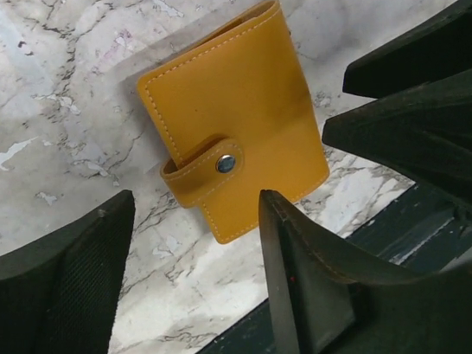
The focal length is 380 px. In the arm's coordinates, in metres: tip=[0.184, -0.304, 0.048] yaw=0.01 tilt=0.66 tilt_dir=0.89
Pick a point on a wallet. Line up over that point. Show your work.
Wallet: pixel (225, 96)
Where the gripper would land: (177, 177)
Gap right in the image ~ 0.024 m
Gap up in the image ~ 0.034 m
Image right, in the arm's axes = (cos(yaw), sin(yaw)) = (cos(0.01), sin(0.01)) = (1.000, 0.010)
Image up, in the arm's axes = (-sin(yaw), cos(yaw)) = (-0.010, 1.000)
Move = gap right * image right + gap up * image up = 0.024 * (1.000, 0.010) + 0.034 * (-0.010, 1.000) = (0.024, 0.034) m
Target = tip + move = (0.184, -0.304) + (0.024, 0.034) = (0.208, -0.270) m
Length of the move = sqrt(0.024**2 + 0.034**2) = 0.042 m
Lined up before the move (within 0.02 m)? 0.042 >= 0.02, so no
